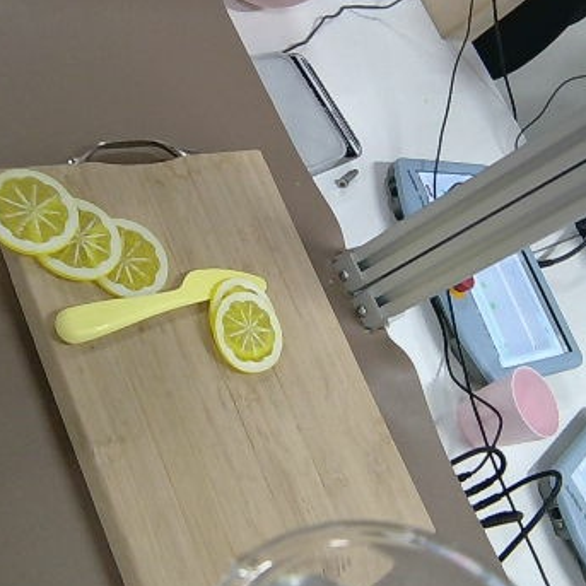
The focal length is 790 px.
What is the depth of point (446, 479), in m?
0.635
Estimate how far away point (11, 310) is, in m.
0.467
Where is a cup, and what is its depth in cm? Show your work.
Pixel: (521, 398)
Endpoints: (457, 419), (552, 397)
Span in the image = sqrt((552 - 457)**2 + (419 - 397)**2) = 98 px
Physical span ~ 10.1 cm
Distance from the camera = focal length * physical span / span in the image = 790 * 10.1 / 98 = 81.4 cm
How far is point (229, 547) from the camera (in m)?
0.468
